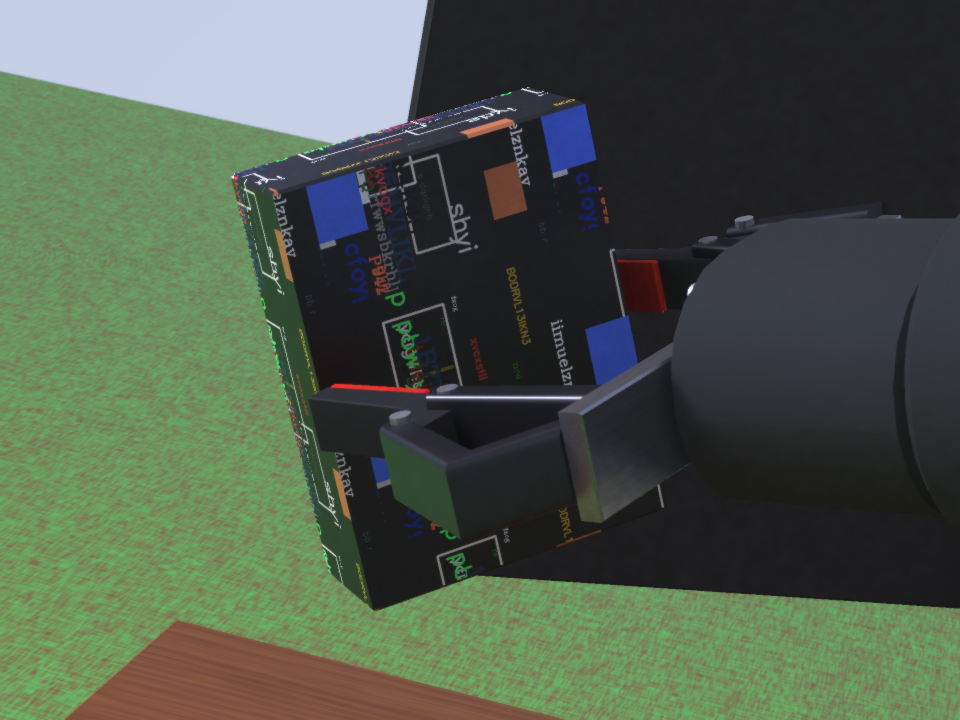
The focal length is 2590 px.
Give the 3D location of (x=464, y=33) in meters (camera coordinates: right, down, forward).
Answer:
(-0.005, -0.099, 0.784)

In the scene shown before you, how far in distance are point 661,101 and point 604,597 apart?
91.05 inches

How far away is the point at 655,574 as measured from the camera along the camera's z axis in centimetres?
85.6

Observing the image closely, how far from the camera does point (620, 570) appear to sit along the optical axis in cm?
85.2

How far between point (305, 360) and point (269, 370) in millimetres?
3231

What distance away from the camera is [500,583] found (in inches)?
120.99

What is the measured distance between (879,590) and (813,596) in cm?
2.4

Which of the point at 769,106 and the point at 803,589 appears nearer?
the point at 769,106

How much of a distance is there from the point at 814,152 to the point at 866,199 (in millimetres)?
25

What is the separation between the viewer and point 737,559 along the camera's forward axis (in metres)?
0.862

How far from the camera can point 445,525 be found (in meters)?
0.503

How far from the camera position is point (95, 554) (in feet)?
9.615

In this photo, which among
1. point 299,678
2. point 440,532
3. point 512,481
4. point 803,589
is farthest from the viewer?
point 299,678

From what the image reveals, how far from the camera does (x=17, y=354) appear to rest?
3647 mm

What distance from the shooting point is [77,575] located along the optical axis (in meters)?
2.857

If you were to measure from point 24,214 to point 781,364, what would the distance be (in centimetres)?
407.8

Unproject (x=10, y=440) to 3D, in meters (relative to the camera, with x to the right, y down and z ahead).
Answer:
(-0.593, 0.102, 3.272)

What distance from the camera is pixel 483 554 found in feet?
1.945

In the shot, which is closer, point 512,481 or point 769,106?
point 512,481

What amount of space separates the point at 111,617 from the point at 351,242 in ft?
7.349

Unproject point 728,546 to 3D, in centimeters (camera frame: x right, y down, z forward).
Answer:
(8.3, 6.2, 86.0)

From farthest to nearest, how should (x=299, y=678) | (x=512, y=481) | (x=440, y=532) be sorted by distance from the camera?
(x=299, y=678) → (x=440, y=532) → (x=512, y=481)

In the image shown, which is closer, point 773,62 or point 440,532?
point 440,532
